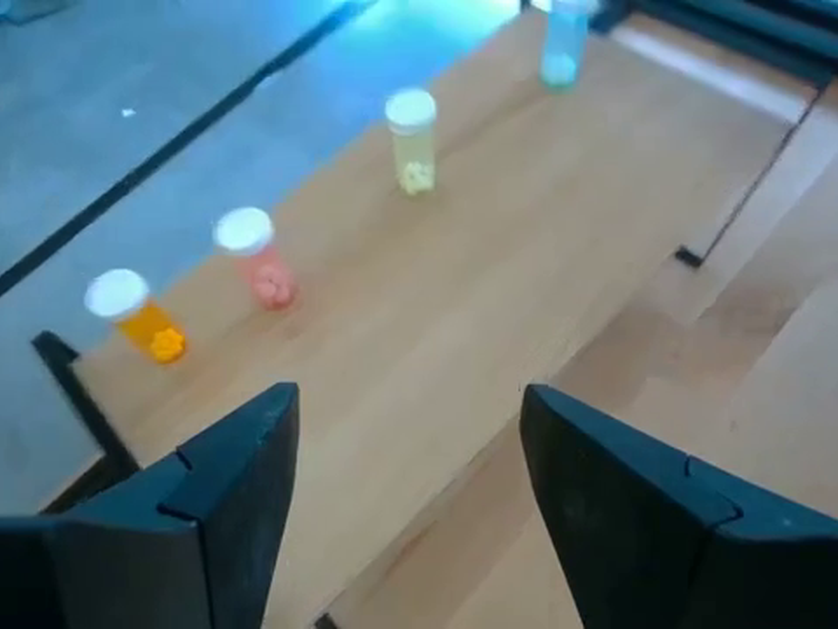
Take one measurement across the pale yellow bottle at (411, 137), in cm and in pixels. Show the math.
Physical size ≈ 6.2 cm
Opposite edges: (411, 89), (411, 193)
Apparent size = 193 − 89 = 104 px
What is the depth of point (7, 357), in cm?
150.0
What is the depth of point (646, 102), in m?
0.357
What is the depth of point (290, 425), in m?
0.102
